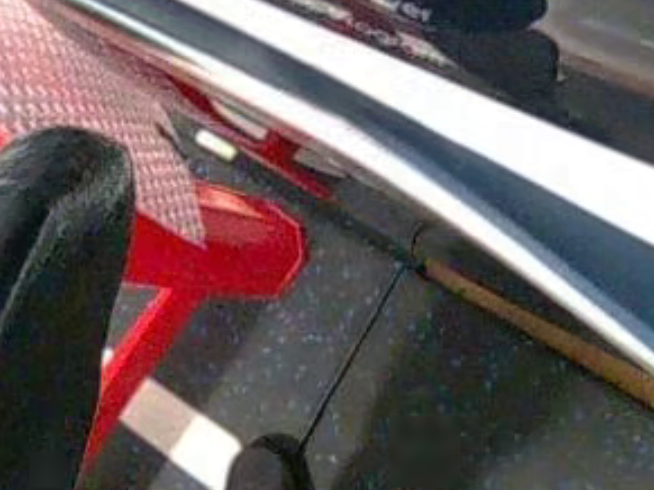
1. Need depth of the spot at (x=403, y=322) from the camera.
Estimated at 704 millimetres.
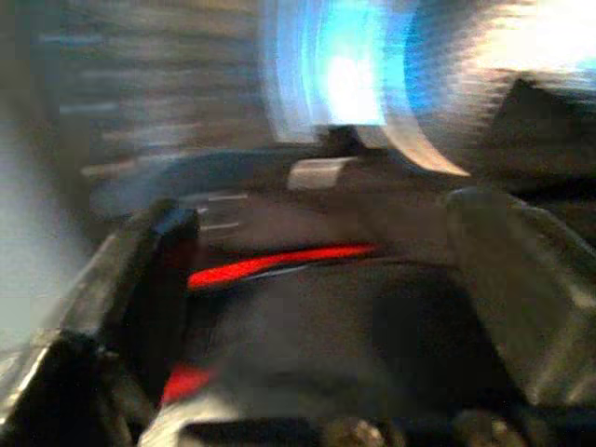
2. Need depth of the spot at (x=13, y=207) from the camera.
Estimated at 236 millimetres.
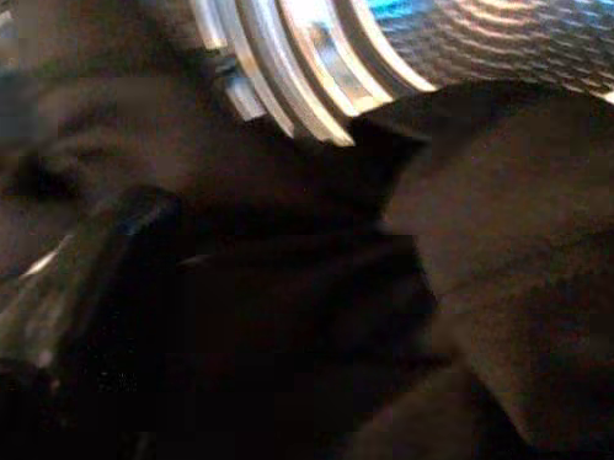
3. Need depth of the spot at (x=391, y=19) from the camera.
Estimated at 453 millimetres.
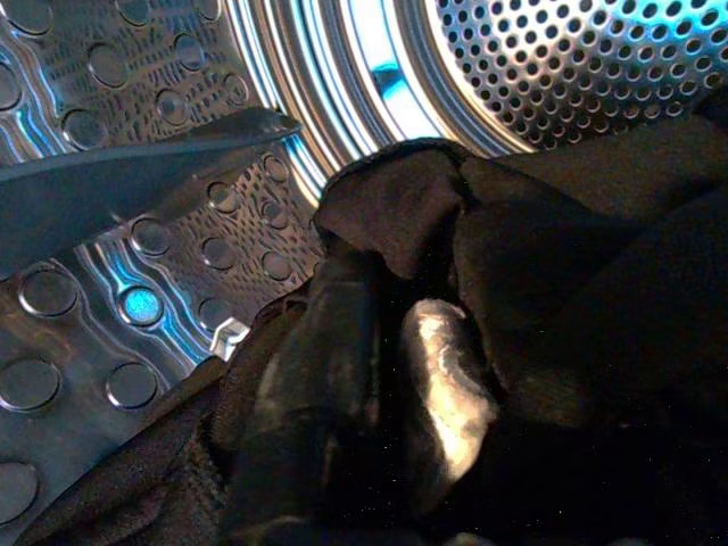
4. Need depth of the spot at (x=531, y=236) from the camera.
Estimated at 73 millimetres.
